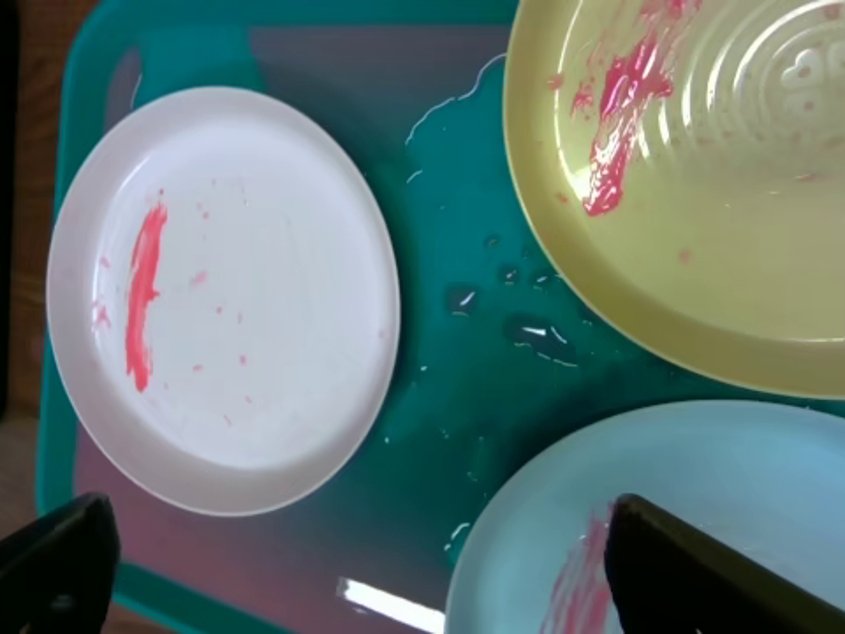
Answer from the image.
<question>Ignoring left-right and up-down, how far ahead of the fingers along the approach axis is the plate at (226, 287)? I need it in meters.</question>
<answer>Roughly 0.175 m ahead of the tips.</answer>
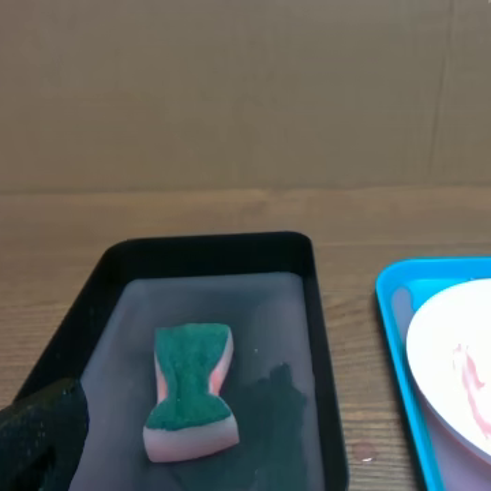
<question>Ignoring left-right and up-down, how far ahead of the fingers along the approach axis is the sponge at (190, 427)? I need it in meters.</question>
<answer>Roughly 0.113 m ahead of the tips.</answer>
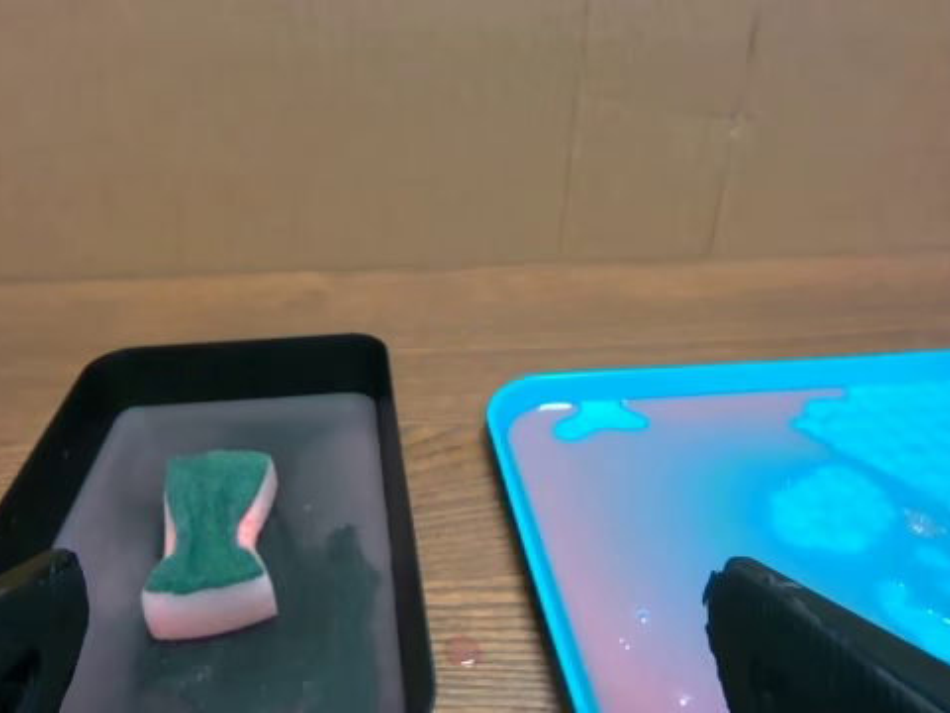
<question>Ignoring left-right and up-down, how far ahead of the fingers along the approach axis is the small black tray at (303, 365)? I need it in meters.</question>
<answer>Roughly 0.301 m ahead of the tips.</answer>
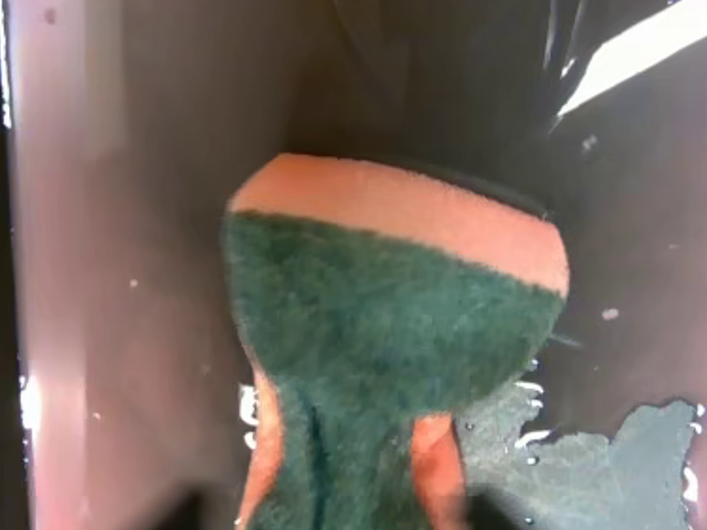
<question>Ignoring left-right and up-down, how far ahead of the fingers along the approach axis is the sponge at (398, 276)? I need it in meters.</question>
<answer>Roughly 0.014 m ahead of the tips.</answer>
